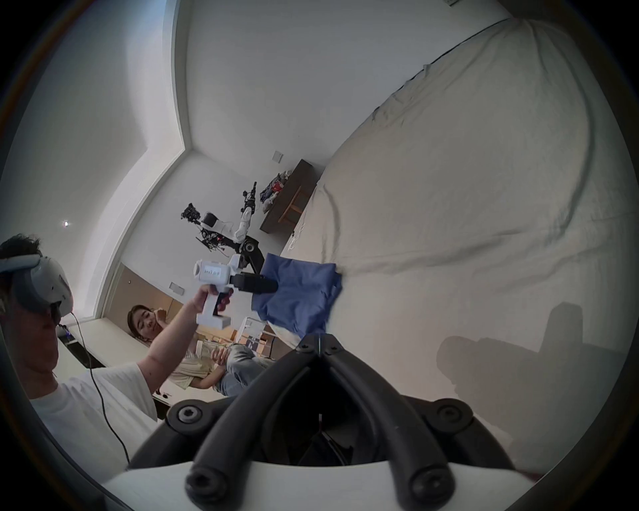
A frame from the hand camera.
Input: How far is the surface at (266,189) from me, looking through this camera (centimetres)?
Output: approx. 203.1 cm
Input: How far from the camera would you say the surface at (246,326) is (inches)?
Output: approx. 79.8 in
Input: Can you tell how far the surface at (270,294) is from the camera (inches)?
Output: approx. 19.1 in
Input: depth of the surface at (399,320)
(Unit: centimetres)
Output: approx. 22.7 cm
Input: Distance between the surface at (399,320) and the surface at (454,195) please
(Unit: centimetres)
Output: approx. 20.5 cm
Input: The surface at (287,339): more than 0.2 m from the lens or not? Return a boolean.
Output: true
